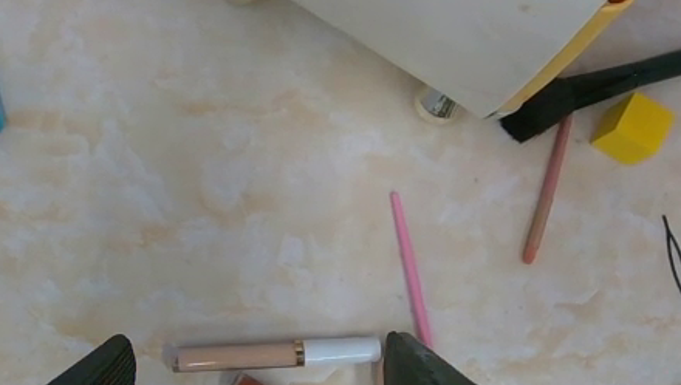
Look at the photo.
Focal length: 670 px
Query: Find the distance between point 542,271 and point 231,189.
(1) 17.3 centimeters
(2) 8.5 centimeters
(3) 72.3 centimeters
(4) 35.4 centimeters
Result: (1) 17.3 centimeters
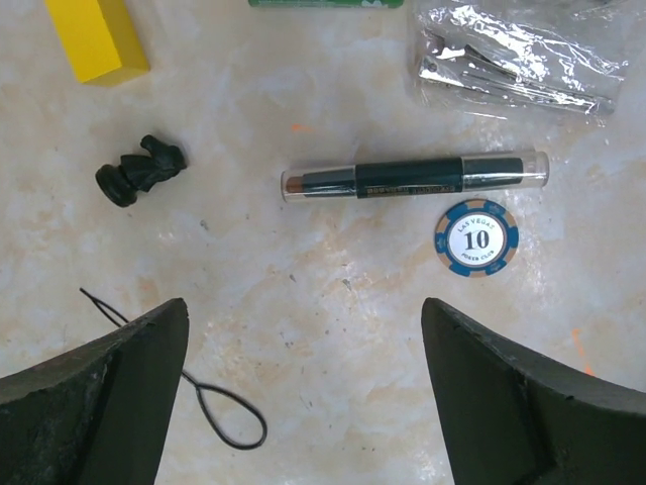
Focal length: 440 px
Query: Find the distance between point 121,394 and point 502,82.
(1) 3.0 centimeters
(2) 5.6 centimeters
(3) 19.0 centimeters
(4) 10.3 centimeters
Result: (3) 19.0 centimeters
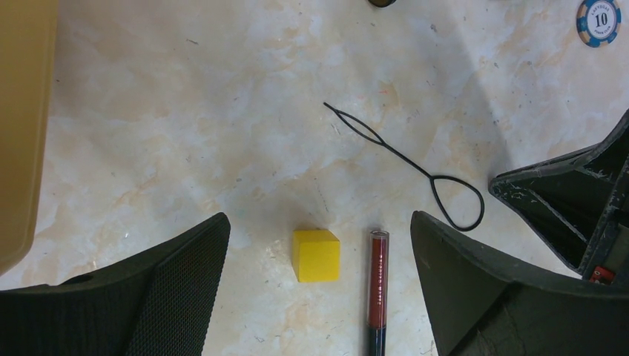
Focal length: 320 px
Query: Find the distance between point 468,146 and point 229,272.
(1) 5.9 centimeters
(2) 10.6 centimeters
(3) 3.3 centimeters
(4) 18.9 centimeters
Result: (4) 18.9 centimeters
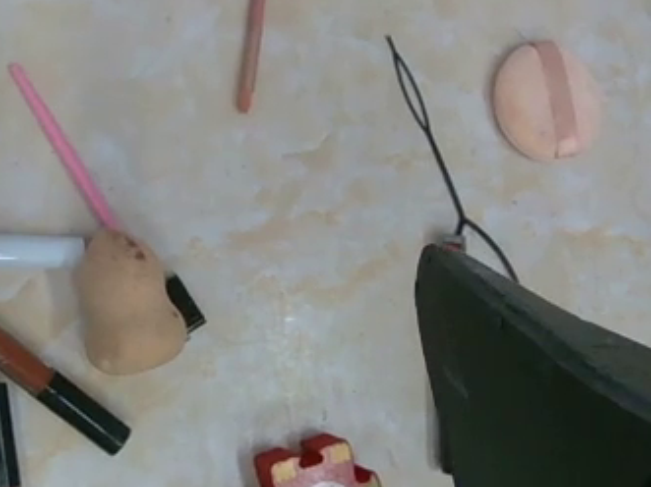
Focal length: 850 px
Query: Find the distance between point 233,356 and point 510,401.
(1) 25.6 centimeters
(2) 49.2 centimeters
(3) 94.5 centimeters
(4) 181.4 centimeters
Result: (1) 25.6 centimeters
